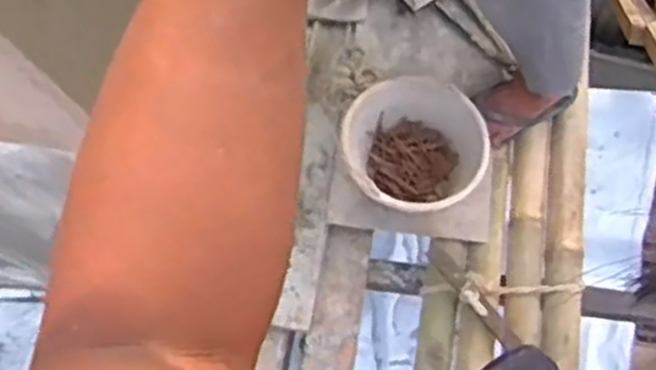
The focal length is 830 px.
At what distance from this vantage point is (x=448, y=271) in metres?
1.50

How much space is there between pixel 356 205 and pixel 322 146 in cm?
14.5

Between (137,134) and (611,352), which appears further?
(611,352)

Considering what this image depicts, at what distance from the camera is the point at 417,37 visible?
1761 millimetres

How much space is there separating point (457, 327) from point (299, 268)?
31.5 centimetres

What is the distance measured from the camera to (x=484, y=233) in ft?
5.13

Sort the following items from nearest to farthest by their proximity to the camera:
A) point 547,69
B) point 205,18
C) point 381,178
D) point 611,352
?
point 205,18 → point 547,69 → point 381,178 → point 611,352

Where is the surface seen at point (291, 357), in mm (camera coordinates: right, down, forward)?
(-62, 310, 1537)

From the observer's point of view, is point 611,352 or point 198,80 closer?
point 198,80

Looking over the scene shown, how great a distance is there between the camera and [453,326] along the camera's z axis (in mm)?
1505

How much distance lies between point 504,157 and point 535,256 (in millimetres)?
205

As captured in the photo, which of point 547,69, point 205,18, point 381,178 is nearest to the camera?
point 205,18

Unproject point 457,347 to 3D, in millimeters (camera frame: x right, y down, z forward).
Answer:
(239, 298, 1529)

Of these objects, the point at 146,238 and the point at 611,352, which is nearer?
the point at 146,238

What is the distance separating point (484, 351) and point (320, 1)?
77.7 cm

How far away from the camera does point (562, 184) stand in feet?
5.23

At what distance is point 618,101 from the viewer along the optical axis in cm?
216.4

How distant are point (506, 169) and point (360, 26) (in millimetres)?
431

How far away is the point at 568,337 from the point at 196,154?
4.347 ft

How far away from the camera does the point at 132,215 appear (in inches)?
11.89

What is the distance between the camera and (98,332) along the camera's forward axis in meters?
0.30

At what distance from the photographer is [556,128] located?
1.62 meters

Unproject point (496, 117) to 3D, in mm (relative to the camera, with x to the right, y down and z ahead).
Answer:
(356, -143, 1723)
